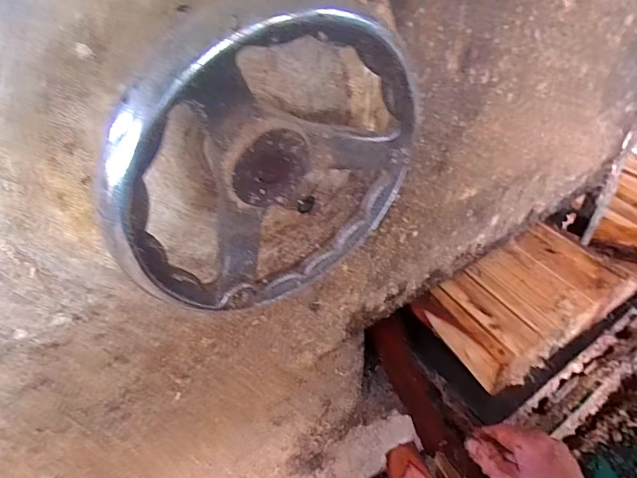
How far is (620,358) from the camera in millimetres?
532

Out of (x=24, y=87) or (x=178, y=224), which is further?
(x=178, y=224)

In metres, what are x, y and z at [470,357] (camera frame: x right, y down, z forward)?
(0.186, 0.146, 0.496)

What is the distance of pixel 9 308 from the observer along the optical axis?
214 mm

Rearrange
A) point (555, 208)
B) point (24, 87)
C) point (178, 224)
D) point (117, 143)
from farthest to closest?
point (555, 208) > point (178, 224) > point (24, 87) > point (117, 143)

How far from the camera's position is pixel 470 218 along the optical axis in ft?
1.47

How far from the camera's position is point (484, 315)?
0.50 m

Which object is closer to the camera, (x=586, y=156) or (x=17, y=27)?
(x=17, y=27)

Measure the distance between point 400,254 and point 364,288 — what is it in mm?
50

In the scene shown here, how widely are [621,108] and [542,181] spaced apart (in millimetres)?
133

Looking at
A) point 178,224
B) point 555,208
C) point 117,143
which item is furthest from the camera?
point 555,208

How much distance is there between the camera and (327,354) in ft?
1.49

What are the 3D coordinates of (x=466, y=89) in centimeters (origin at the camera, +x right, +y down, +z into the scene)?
(11.4, -11.5, 31.1)

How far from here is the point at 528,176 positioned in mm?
464

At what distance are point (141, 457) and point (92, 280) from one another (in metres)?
0.23

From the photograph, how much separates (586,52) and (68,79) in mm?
421

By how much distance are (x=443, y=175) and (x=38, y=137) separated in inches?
11.96

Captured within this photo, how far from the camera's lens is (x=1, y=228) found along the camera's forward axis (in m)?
0.19

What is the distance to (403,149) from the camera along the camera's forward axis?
0.23 metres

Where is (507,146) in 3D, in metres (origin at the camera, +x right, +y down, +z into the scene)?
(0.187, -0.091, 0.399)

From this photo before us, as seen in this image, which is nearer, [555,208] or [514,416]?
[514,416]

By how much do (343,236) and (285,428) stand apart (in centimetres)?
36.1

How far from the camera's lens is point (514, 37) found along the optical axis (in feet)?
1.01
